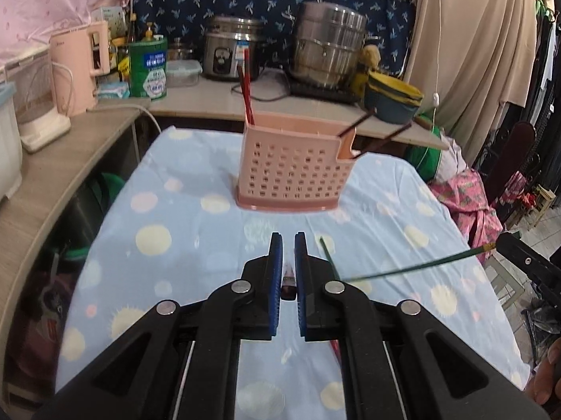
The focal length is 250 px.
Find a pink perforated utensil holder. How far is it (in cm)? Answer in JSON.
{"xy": [297, 166], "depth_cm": 36.0}
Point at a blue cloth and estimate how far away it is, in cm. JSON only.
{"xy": [180, 0], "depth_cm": 86.3}
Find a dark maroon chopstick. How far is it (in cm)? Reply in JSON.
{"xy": [348, 130], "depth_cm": 34.1}
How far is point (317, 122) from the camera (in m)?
0.391
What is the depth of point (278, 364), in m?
0.207
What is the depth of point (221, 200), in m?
0.392
